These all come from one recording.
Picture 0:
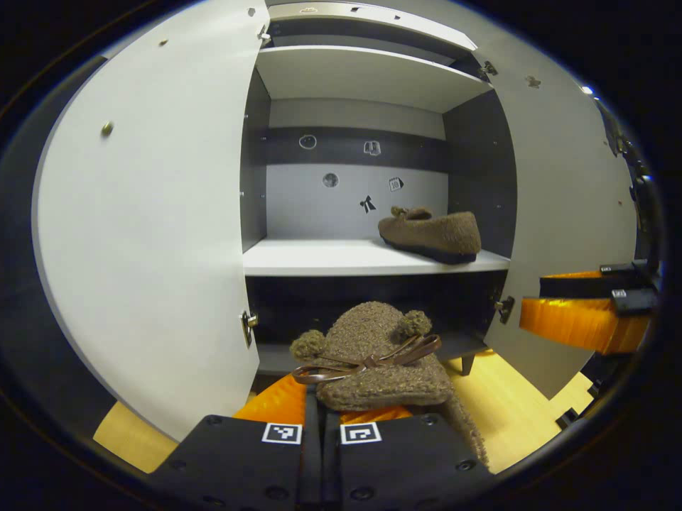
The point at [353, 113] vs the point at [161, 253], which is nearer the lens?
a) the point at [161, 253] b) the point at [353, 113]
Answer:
a
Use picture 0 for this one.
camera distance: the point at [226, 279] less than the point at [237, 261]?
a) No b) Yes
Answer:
b
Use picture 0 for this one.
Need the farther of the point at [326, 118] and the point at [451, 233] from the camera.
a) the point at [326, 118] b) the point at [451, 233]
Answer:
a
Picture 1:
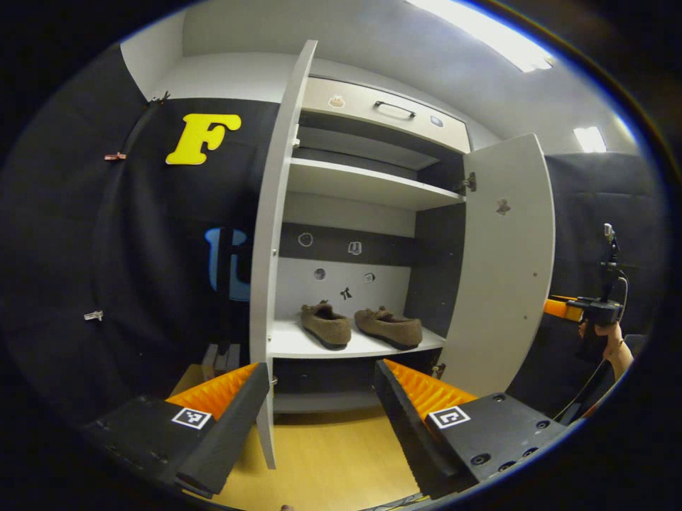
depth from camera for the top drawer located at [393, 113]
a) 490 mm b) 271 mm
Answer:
a
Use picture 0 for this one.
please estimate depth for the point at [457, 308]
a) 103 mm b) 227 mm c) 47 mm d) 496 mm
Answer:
d
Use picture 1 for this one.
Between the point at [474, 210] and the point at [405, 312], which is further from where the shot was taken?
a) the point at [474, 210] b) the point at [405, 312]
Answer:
b
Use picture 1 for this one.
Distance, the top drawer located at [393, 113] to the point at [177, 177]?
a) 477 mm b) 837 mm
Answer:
b
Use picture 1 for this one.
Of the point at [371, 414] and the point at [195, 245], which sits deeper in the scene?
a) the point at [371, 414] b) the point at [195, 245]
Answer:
b
